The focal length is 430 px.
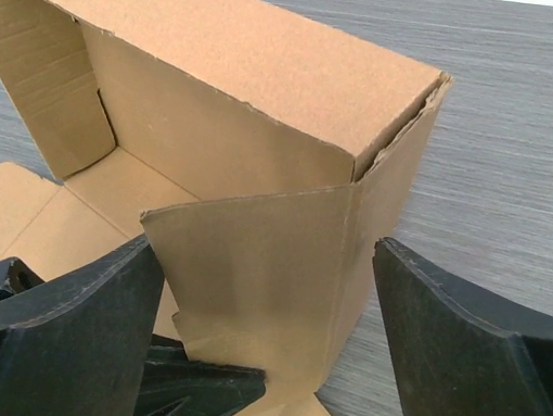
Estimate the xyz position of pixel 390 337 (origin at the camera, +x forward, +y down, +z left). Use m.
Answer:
(0.130, 0.039, -0.035)

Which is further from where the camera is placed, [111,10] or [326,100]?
[111,10]

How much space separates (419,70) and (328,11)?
305 millimetres

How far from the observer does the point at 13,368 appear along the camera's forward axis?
64 millimetres

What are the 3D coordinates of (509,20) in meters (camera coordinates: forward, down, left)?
(0.364, -0.165, -0.204)

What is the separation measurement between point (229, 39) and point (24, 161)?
1.084 ft

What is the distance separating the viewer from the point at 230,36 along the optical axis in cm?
14.4

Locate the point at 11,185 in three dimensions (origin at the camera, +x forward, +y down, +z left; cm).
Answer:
(38.0, -2.1, 24.0)

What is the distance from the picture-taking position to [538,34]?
35.3 centimetres

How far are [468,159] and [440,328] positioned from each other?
0.844 feet

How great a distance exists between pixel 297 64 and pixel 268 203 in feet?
0.160

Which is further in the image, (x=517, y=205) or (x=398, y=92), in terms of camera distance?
(x=517, y=205)

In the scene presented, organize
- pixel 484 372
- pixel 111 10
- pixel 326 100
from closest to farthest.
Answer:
pixel 484 372 < pixel 326 100 < pixel 111 10

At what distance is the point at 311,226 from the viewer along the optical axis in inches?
4.98

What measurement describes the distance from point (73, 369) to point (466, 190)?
11.32 inches

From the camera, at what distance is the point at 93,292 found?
0.304 feet

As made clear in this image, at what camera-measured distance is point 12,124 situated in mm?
413

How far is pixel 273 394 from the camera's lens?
0.234 meters

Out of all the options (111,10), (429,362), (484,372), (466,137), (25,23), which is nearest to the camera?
(484,372)

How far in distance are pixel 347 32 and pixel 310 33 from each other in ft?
0.884

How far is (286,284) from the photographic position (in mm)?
149

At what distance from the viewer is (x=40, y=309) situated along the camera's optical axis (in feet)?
0.265

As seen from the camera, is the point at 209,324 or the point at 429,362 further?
the point at 209,324
